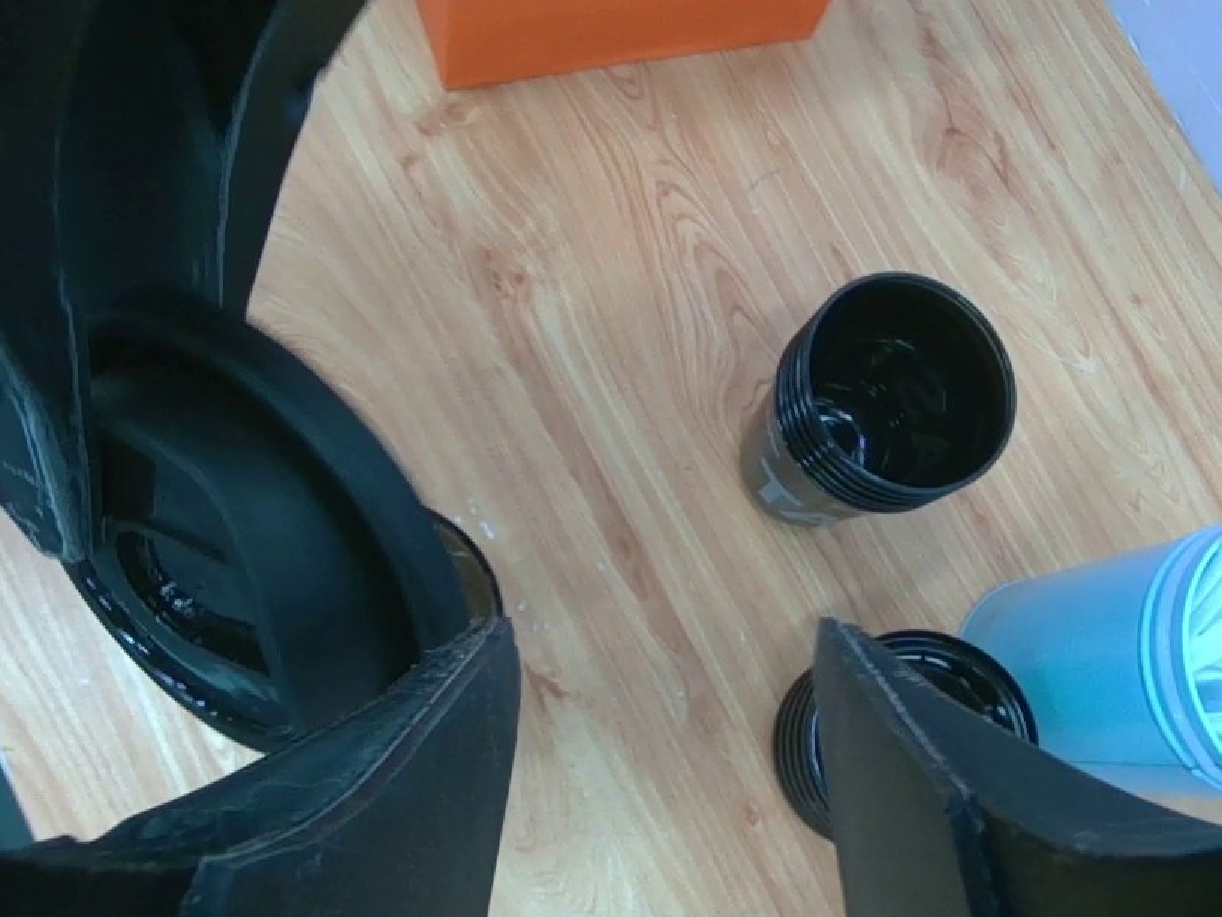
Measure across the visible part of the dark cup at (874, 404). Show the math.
Physical size ≈ 9.1 cm
Opposite edges: (854, 281), (892, 513)
Size in pixels = √((892 − 854)² + (513 − 281)²) = 235 px
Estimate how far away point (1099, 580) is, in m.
0.40
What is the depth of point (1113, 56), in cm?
59.0
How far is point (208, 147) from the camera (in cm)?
13.2
